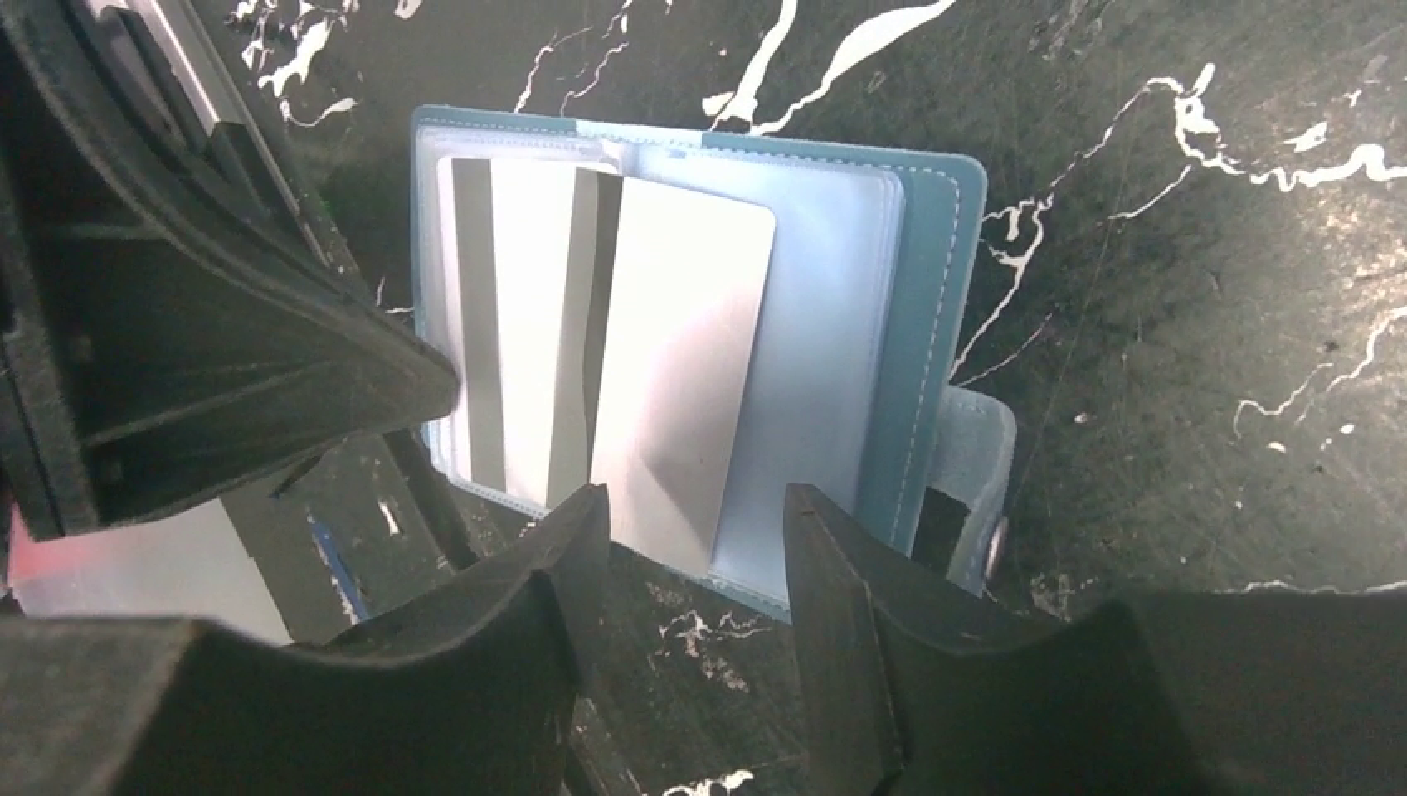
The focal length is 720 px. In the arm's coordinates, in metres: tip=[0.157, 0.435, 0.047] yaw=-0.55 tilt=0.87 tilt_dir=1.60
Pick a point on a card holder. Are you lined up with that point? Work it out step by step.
Card holder: pixel (876, 208)
Going straight down, the gripper lands at: (697, 477)
Offset right in the picture: about 0.040 m
Offset up in the picture: about 0.055 m
Picture right, in the arm's axes = (cos(yaw), sin(yaw)) = (cos(-0.55), sin(-0.55)) = (0.853, -0.523)
Picture up, in the arm's axes = (-sin(yaw), cos(yaw)) = (0.523, 0.853)
Move = offset right * picture right + offset up * picture up = 0.040 * (0.853, -0.523) + 0.055 * (0.523, 0.853) = (0.063, 0.026) m
Goal = tip + move = (0.157, 0.435) + (0.063, 0.026) = (0.220, 0.461) m
Length of the move = sqrt(0.063^2 + 0.026^2) = 0.068 m
Lined up (within 0.02 m)? 0.068 >= 0.02, so no
